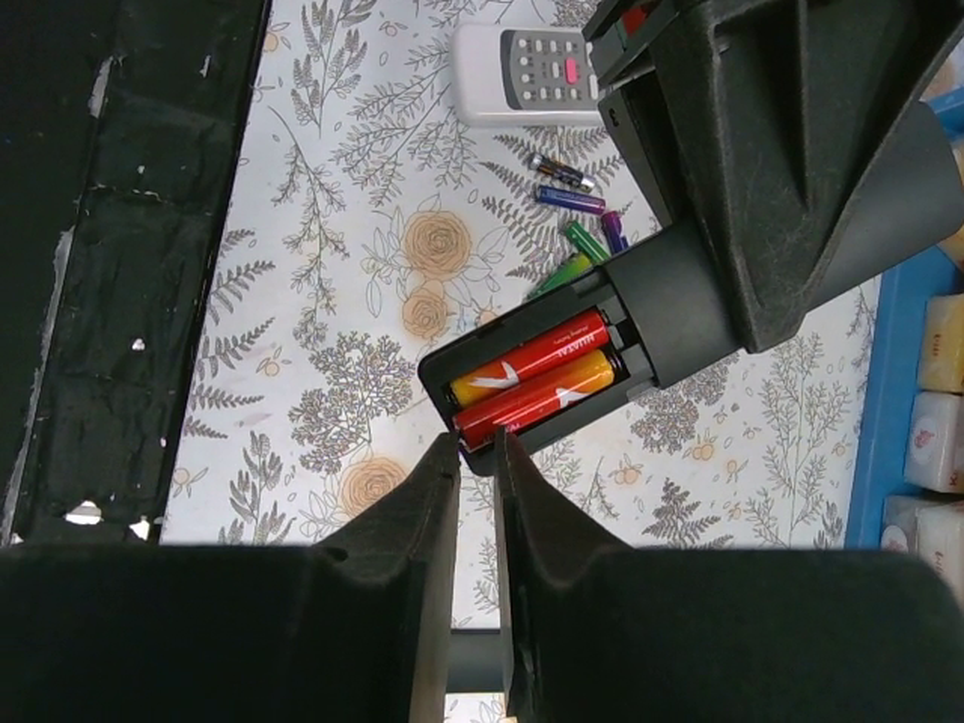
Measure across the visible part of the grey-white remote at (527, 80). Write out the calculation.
Actual size: about 5.3 cm
Edge pixels: (527, 29), (527, 125)
Size in pixels = 125 - 29 = 96 px
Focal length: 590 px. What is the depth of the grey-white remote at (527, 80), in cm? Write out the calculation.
Depth = focal length * actual size / size in pixels = 590 * 5.3 / 96 = 32.6 cm
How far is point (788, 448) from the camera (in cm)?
42.2
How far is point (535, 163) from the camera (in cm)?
35.3
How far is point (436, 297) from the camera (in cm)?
34.5
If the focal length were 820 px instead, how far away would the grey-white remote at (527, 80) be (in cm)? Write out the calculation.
Depth = focal length * actual size / size in pixels = 820 * 5.3 / 96 = 45.3 cm
